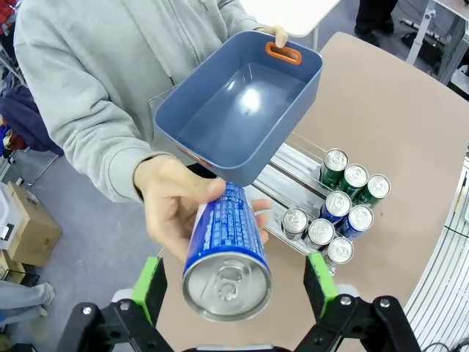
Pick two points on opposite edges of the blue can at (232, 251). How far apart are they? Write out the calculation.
Real span ≈ 4.0 cm
Opposite edges: (188, 251), (263, 251)
Span in the image = 263 - 188 = 75 px
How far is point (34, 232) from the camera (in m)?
1.47
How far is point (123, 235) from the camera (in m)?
1.65
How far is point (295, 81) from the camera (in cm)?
50.3
